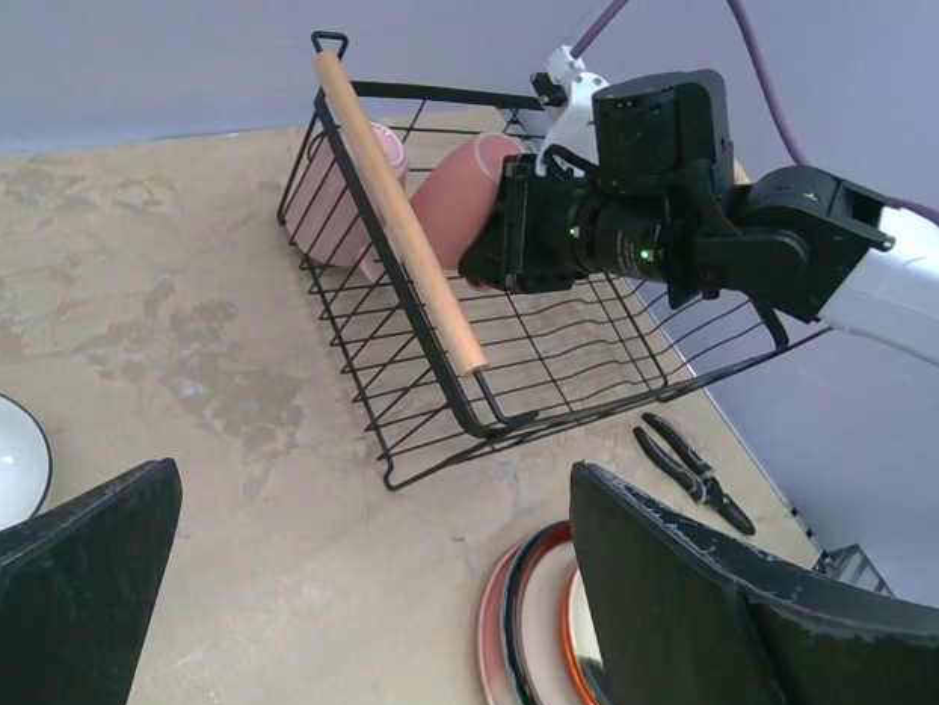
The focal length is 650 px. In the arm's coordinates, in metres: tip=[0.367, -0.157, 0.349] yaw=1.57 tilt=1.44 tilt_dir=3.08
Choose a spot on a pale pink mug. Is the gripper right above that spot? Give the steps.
Pale pink mug: pixel (331, 234)
Spot straight below the gripper: (155, 676)
Offset right in the image ≈ 0.068 m
Offset up in the image ≈ 0.343 m
Image right, in the arm's axes = (cos(yaw), sin(yaw)) = (cos(1.57), sin(1.57)) = (0.001, 1.000)
Image up, in the arm's axes = (-sin(yaw), cos(yaw)) = (-1.000, 0.001)
Move = offset right × image right + offset up × image up = 0.068 × (0.001, 1.000) + 0.343 × (-1.000, 0.001) = (-0.343, 0.068) m
New position = tip + move = (0.367, -0.157) + (-0.343, 0.068) = (0.024, -0.089) m
Length of the move = √((-0.343)² + 0.068²) = 0.350 m
Lined up (within 0.02 m)? 0.350 ≥ 0.02, so no
